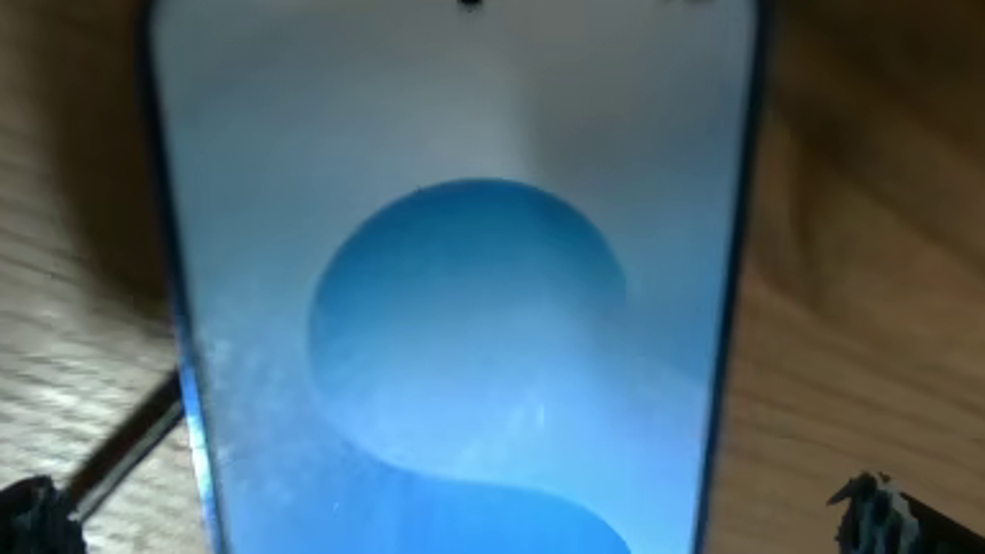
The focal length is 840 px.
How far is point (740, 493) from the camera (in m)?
0.136
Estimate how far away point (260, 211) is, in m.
0.091
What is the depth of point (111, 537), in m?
0.120
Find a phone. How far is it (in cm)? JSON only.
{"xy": [452, 126], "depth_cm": 9.0}
